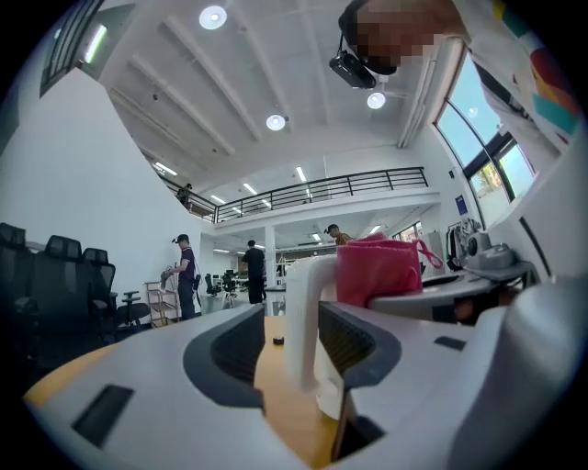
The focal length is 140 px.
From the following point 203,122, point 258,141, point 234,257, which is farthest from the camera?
point 234,257

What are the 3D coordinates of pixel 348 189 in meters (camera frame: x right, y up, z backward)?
(1.904, 1.543, -4.548)

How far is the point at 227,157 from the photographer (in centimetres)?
540.0

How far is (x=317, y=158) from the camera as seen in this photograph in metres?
4.873

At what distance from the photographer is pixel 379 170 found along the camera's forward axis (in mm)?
4370

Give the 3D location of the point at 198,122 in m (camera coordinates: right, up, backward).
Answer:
(-3.377, 3.947, -3.537)

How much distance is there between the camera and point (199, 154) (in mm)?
4886

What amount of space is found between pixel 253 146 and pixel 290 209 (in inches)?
134.25

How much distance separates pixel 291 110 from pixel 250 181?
127.81 inches

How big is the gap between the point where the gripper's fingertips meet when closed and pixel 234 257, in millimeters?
7947

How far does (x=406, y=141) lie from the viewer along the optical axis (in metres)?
3.952

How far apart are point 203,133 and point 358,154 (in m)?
6.070

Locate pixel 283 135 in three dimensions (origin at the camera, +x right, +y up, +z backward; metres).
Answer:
(-0.439, 4.009, -4.952)

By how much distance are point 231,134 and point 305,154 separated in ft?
10.051

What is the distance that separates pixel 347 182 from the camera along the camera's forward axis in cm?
455.9

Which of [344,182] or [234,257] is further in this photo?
[234,257]

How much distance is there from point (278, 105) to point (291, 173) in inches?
103.33

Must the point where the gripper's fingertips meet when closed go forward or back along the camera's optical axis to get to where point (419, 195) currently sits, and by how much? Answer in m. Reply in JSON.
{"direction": "forward", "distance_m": 3.499}

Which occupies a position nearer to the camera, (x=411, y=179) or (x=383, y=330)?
(x=383, y=330)

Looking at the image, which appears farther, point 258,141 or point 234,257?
point 234,257

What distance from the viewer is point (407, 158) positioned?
4.185m

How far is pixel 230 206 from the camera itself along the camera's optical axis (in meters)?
5.820

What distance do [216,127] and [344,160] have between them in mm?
5054

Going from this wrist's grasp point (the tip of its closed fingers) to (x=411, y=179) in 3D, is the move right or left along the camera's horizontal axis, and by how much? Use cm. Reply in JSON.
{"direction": "right", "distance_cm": 431.8}

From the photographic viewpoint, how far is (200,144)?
4.465 metres

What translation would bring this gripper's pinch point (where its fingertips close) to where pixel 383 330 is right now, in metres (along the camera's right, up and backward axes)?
(0.033, 0.009, 0.061)

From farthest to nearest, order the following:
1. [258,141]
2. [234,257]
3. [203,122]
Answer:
[234,257], [258,141], [203,122]
